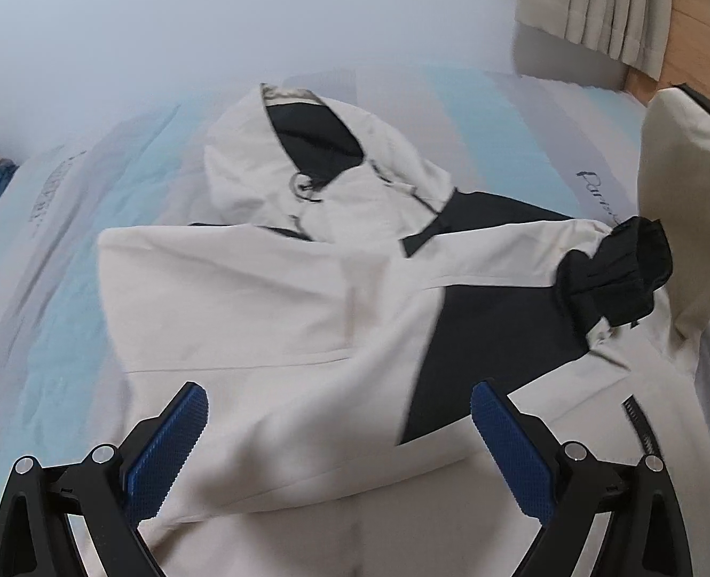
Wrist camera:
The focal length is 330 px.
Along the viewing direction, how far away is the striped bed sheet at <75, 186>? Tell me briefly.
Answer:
Roughly 43.6 centimetres from the viewpoint.
